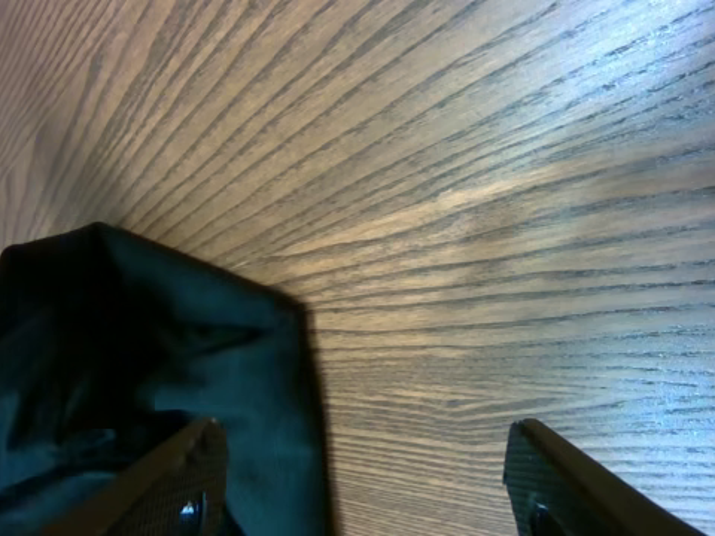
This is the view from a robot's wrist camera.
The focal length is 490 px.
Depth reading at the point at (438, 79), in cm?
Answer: 13.6 centimetres
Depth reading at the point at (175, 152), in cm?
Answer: 22.3 centimetres
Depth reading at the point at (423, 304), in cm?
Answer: 16.9 centimetres
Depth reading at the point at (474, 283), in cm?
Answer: 15.4 centimetres
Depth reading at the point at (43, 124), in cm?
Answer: 29.0 centimetres
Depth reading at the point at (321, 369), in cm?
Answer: 21.8 centimetres
